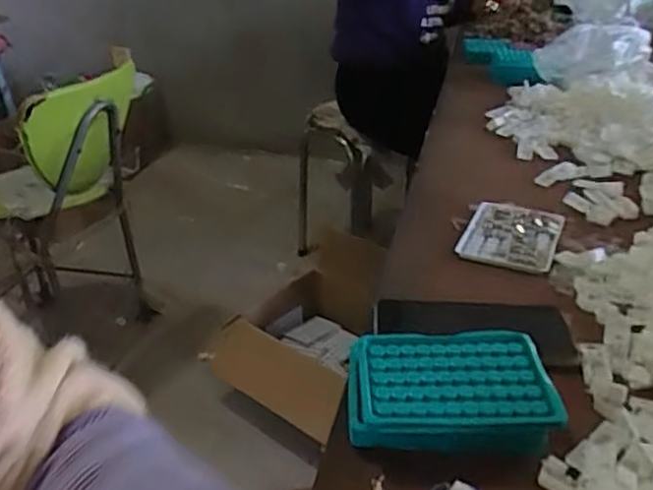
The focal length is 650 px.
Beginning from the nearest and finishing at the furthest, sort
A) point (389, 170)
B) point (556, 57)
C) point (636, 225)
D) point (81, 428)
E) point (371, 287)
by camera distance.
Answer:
point (81, 428) < point (636, 225) < point (556, 57) < point (371, 287) < point (389, 170)

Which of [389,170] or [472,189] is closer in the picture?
[472,189]

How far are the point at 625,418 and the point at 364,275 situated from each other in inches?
45.74

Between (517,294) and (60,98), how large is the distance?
1.040m

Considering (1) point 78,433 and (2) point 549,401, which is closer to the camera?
(1) point 78,433

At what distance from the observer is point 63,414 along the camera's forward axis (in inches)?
12.79

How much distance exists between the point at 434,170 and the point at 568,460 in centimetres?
68.1

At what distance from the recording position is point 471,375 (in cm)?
48.3

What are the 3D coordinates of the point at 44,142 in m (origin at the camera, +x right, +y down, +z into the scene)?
(-0.570, -0.208, 1.285)

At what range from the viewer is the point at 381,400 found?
457mm

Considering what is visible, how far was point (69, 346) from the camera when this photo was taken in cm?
36.7

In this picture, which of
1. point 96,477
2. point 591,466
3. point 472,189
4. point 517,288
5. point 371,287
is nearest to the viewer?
point 96,477

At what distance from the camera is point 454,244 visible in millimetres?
723

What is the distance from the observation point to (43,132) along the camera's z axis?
1284 mm

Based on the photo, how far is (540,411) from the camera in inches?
17.57

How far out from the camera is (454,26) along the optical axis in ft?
6.398

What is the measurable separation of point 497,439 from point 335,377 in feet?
3.608

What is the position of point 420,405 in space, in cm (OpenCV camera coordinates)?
(6.5, 11.2, 45.5)

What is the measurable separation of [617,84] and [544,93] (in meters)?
0.119

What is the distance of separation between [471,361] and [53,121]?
43.72 inches

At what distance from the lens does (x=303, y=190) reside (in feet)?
8.296

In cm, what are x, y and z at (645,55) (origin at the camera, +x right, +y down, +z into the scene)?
(61.4, -36.5, 129.0)
